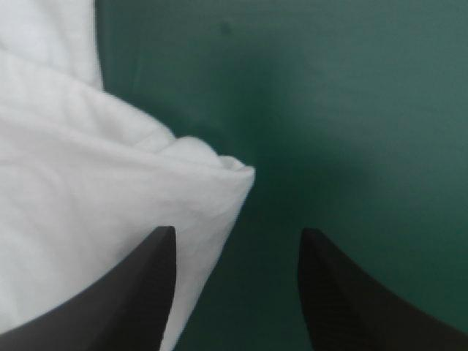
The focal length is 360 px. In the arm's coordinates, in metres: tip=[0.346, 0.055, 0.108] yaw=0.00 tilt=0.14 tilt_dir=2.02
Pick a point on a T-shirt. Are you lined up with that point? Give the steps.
T-shirt: at (110, 198)
Spot straight below the gripper: (241, 216)
Error right in the image: about -0.051 m
Error up in the image: about 0.010 m
Image right, in the arm's axes = (cos(yaw), sin(yaw)) = (cos(0.00), sin(0.00)) = (1.000, 0.000)
Image up, in the arm's axes = (-sin(yaw), cos(yaw)) = (0.000, 1.000)
Move = error right * image right + error up * image up = -0.051 * (1.000, 0.000) + 0.010 * (0.000, 1.000) = (-0.051, 0.010) m
Target = tip + move = (0.346, 0.055) + (-0.051, 0.010) = (0.295, 0.065) m
Distance to move = sqrt((-0.051)^2 + 0.010^2) = 0.052 m
Lined up (within 0.02 m)? 0.052 >= 0.02, so no
